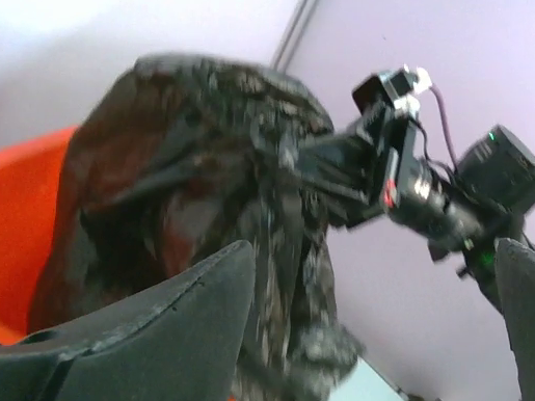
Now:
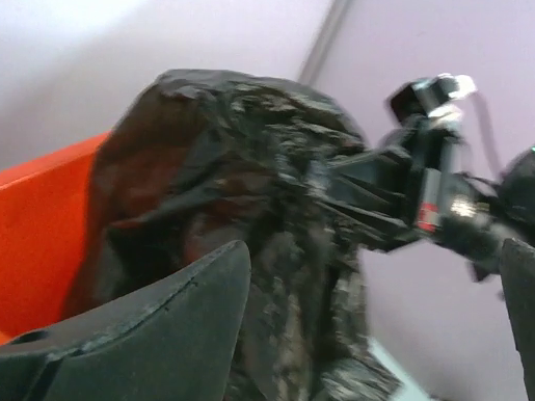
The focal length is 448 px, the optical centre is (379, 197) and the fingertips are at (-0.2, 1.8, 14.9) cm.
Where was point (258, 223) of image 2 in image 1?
[232, 197]
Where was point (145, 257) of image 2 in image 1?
[119, 239]
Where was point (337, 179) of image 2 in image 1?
[307, 157]
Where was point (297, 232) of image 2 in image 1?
[270, 203]
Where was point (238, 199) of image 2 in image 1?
[213, 176]
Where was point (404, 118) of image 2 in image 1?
[370, 107]
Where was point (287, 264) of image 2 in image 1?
[262, 231]
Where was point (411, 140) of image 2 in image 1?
[376, 125]
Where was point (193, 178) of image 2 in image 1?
[170, 157]
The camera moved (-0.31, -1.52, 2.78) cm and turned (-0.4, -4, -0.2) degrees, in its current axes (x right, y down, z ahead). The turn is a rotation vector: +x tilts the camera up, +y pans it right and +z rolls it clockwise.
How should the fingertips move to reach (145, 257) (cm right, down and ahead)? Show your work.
In image 1: (119, 239)
Lens distortion: small
Without the rotation = (119, 239) rotated by (0.4, 4, 0.2) degrees = (159, 234)
Shift in y = 234 - 257 = -23 px
Pixels from centre = 234 - 197 = 37 px
Depth = (focal length * move down - pixels from centre * move ahead) / shift = (448 * (-1.52) - 37 * 2.78) / (-23) = (-680.96 - 102.86) / (-23) = -783.82 / (-23) = 34.1 cm
Right of the camera = (x - centre x) * depth / focal length = (145 - 379) * 34.1 / 448 = -17.8 cm
Down from the camera = (y - centre y) * depth / focal length = (257 - 197) * 34.1 / 448 = 4.6 cm
Offset = (right, down, depth) - fingertips = (-17.8, 4.6, 34.1) - (-0.2, 1.8, 14.9) = (-17.6, 2.8, 19.2) cm
Between the fingers? no
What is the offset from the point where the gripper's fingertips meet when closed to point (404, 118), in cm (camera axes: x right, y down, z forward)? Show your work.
In image 1: (370, 107)
Lens distortion: small, but the parallax is too slight for a reliable depth
Depth: about 39.8 cm
Right of the camera = (x - centre x) * depth / focal length = (404 - 379) * 39.8 / 448 = 2.2 cm
Down from the camera = (y - centre y) * depth / focal length = (118 - 197) * 39.8 / 448 = -7.0 cm
Offset = (right, down, depth) - fingertips = (2.2, -7.0, 39.8) - (-0.2, 1.8, 14.9) = (2.4, -8.8, 24.9) cm
Between the fingers? no
